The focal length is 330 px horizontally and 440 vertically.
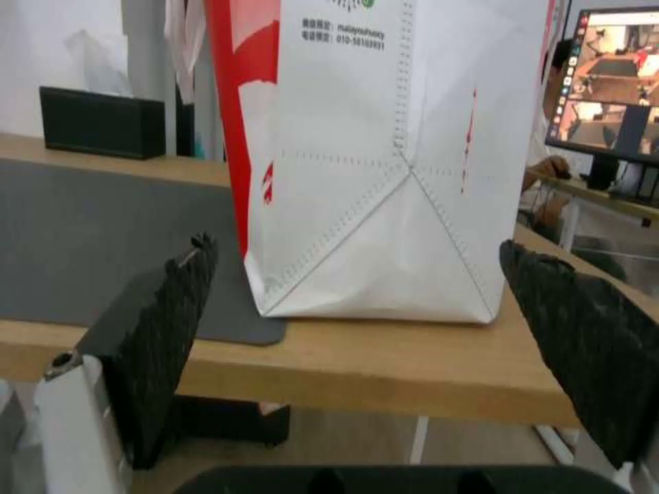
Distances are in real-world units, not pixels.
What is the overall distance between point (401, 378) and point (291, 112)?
0.493ft

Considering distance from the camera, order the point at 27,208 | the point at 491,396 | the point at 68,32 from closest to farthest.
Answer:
the point at 491,396 → the point at 27,208 → the point at 68,32

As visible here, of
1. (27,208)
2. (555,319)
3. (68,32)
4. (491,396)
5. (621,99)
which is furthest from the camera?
(621,99)

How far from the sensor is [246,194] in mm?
252

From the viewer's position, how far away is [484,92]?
9.22 inches

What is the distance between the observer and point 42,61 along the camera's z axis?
30.61 inches

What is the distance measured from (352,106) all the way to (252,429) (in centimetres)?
110.9

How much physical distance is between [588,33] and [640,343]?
136.2 cm

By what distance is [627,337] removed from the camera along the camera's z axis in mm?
74

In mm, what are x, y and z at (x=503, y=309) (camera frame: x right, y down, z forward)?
(160, 42, 305)

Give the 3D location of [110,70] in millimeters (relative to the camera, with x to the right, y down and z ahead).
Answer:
(-468, -288, 712)

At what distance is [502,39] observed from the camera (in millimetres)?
230

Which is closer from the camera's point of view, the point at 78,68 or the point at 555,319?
the point at 555,319

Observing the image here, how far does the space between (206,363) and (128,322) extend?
0.439 feet

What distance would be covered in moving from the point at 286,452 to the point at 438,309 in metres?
1.07

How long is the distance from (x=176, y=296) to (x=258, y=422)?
117.4 centimetres

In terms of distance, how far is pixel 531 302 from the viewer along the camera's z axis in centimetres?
10.3

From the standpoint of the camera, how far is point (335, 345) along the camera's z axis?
233 mm

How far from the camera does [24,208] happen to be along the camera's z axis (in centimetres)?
39.5

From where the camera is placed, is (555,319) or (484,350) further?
(484,350)

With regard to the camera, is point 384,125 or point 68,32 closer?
point 384,125

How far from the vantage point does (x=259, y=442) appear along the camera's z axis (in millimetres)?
1179

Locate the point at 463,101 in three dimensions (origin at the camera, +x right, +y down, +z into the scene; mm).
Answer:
(95, -78, 233)
